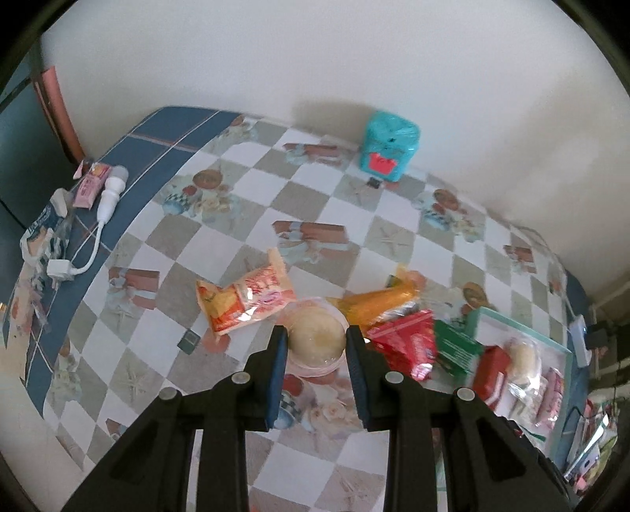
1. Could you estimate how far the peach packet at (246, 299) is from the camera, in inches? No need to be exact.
9 in from the camera.
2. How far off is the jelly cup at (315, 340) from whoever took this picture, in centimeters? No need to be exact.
It's roughly 11 cm from the lens.
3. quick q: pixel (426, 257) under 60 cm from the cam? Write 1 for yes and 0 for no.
1
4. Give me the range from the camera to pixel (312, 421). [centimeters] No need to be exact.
The depth is 21 cm.
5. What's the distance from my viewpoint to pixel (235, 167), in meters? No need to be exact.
0.34 m.
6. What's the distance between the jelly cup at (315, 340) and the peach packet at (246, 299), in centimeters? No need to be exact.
Estimated: 12 cm.
